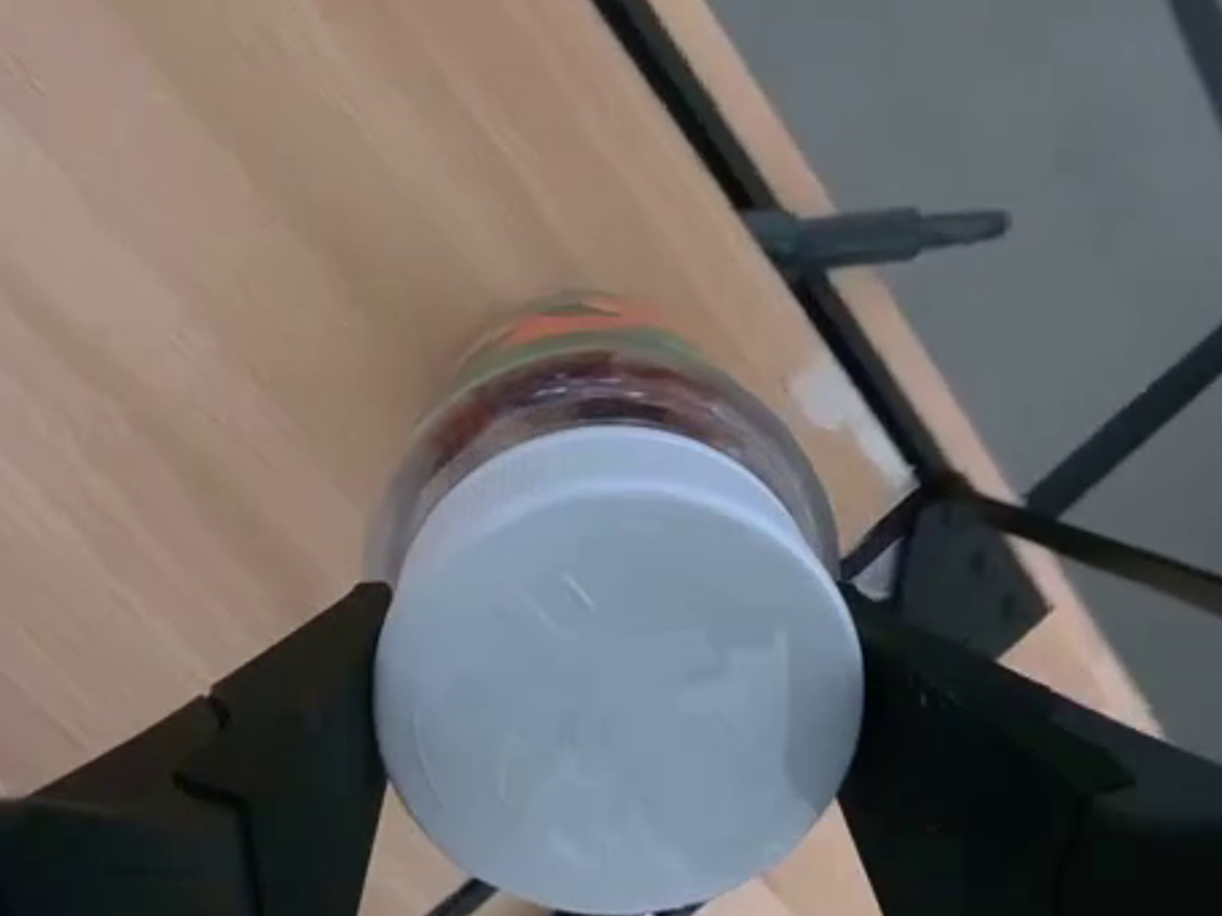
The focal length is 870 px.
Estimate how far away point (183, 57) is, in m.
0.179
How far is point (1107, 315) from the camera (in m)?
0.966
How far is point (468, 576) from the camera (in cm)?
8.4
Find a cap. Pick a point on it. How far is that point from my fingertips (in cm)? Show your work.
Where the fingertips would meet: at (614, 617), depth ~ 10.9 cm
Cap: at (621, 662), depth ~ 8.7 cm
Forward = object depth - fingertip depth = 8.7 - 10.9 = -2.2 cm
Right of the fingertips ~ -0.1 cm
Down from the fingertips ~ 0.1 cm
Distance = sqrt(forward**2 + right**2 + down**2) = sqrt((-2.2)**2 + (-0.1)**2 + 0.1**2) = 2.2 cm
